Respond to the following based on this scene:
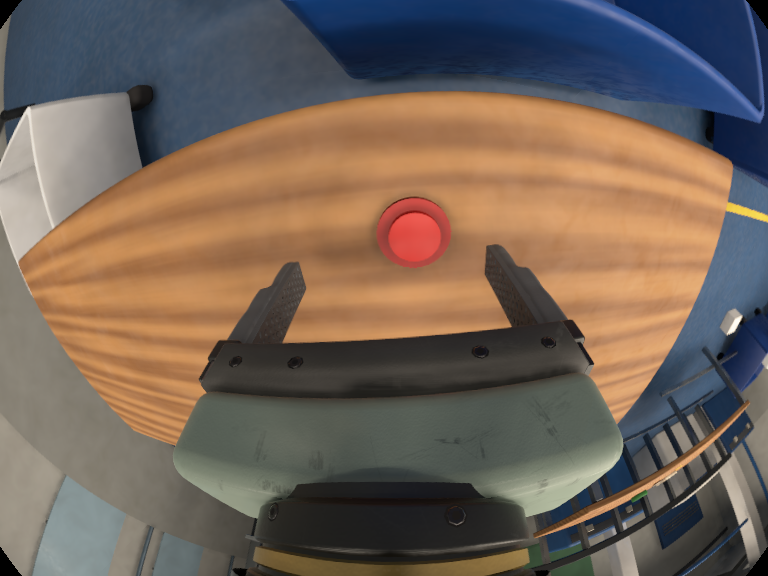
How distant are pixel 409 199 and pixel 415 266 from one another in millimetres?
49

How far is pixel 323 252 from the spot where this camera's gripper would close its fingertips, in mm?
60

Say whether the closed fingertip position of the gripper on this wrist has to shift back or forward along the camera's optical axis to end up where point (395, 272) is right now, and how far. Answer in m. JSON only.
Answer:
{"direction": "forward", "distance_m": 0.041}

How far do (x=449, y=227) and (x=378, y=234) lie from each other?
4.8 cm

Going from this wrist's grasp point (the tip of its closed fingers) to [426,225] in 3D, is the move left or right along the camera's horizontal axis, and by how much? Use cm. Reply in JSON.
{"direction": "right", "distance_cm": 2.2}

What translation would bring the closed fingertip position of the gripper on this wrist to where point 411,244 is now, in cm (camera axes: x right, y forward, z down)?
(1.3, 1.5, -1.6)

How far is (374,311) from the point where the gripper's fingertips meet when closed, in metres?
0.069

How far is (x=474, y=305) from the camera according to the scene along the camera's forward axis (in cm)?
21.9

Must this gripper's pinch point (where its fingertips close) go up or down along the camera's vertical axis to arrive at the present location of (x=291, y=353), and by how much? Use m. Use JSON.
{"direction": "down", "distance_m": 0.031}

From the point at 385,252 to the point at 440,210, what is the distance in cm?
4.7

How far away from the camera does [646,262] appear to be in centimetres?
18.9

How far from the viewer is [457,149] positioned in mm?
155

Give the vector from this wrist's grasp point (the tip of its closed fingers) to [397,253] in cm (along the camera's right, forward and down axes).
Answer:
(0.4, 2.0, -1.0)

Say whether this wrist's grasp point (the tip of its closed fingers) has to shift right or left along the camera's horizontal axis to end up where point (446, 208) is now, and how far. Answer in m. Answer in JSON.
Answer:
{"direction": "right", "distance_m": 0.036}

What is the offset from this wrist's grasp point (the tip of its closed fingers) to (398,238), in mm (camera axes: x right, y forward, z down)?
(4, 13, -19)

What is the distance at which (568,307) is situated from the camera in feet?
0.717

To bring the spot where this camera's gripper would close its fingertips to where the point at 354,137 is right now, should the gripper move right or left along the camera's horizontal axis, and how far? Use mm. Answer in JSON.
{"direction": "left", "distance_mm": 23}

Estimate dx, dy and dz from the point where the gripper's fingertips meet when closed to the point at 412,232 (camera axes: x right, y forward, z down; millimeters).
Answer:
(13, 10, -23)

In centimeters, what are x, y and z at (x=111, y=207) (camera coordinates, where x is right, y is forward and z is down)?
(-26.3, 16.9, -7.8)

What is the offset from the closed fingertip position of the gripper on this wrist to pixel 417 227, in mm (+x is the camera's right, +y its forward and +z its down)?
(16, 8, -26)
